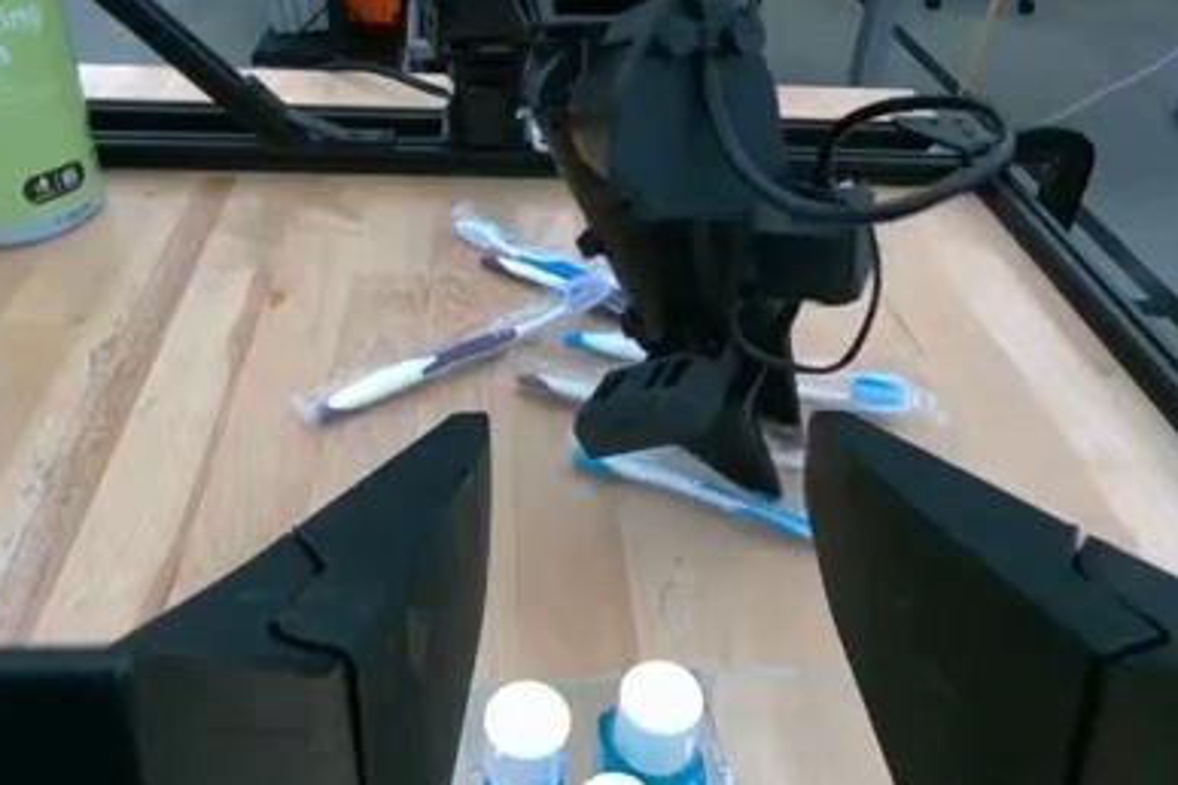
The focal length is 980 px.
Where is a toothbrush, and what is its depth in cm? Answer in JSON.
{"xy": [476, 348], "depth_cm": 52.7}
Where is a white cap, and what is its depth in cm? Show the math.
Location: (659, 698)
Edges: (618, 712), (699, 724)
Size in the image = √((699 - 618)² + (724 - 712)²) = 82 px
Real size ≈ 2.2 cm
Distance = focal length × real size / size in the image = 980 × 2.2 / 82 = 26.3 cm
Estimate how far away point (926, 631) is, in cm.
7.8
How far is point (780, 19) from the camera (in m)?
3.371
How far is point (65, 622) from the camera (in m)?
0.378
